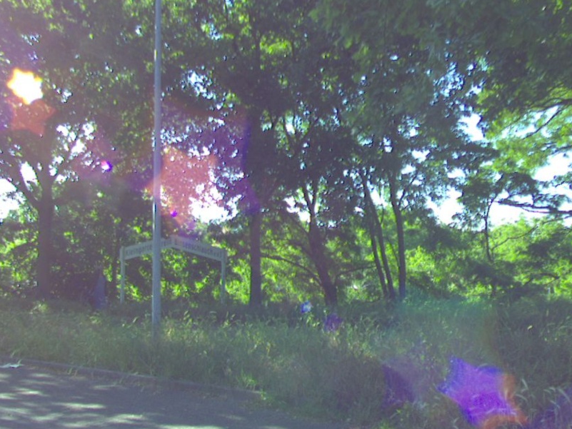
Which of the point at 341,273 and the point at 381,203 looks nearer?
the point at 381,203

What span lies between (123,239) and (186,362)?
1789 centimetres

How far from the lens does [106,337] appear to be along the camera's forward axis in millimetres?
11472

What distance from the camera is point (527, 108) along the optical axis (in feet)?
36.4

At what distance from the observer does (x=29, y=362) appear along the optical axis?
10818 millimetres

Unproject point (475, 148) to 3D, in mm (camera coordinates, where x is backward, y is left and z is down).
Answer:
(-24005, -6193, -2092)

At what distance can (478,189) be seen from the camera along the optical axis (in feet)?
71.3

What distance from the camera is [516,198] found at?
24.2m

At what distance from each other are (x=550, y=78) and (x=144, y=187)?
1162cm

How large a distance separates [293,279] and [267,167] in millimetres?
15332

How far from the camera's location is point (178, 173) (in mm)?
17170

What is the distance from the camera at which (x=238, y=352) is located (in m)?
8.74

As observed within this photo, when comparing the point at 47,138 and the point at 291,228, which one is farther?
the point at 291,228

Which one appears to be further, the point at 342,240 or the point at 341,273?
the point at 341,273

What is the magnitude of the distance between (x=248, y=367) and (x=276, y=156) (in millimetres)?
7590

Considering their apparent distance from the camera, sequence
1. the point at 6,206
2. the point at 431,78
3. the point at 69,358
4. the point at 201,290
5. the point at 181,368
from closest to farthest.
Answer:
the point at 431,78 < the point at 181,368 < the point at 69,358 < the point at 201,290 < the point at 6,206

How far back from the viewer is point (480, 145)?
2499 cm

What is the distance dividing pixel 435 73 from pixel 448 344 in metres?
3.11

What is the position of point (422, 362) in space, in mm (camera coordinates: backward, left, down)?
(-7145, -1354, 1435)

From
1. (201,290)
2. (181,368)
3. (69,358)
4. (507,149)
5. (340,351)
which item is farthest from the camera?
(201,290)

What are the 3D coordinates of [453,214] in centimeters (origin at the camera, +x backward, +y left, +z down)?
(-2495, -570, 2)

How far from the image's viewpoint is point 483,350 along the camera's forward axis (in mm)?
6640

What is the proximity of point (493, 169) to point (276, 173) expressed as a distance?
14186 mm
